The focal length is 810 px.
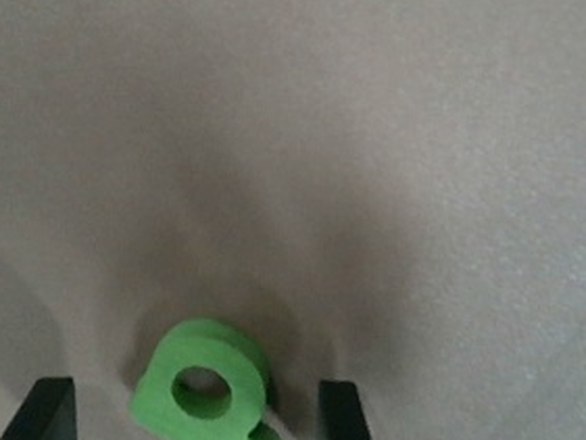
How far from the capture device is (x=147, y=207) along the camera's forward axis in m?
0.155

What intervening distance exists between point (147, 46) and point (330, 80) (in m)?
0.034

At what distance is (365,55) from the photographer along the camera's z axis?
14.6 cm

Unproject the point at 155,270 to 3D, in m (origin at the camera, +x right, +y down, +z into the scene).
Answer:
(-0.027, 0.010, 0.159)

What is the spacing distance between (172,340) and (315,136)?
0.047 meters

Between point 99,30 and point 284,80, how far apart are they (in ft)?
0.117

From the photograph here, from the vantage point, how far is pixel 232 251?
157mm

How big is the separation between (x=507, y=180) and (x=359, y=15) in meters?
0.041

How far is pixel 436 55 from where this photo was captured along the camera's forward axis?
0.146m

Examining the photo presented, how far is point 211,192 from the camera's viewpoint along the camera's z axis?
0.154 m

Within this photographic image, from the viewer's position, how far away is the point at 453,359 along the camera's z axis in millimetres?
162

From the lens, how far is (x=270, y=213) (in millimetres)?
155

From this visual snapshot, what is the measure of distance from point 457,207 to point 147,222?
59 mm

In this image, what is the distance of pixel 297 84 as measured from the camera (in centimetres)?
14.8

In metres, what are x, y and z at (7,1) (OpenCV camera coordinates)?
(-0.053, -0.041, 0.145)

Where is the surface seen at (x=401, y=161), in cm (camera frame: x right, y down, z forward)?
(2.0, -1.1, 15.1)

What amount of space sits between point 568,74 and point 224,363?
0.083 m

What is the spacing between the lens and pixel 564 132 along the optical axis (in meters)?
0.149
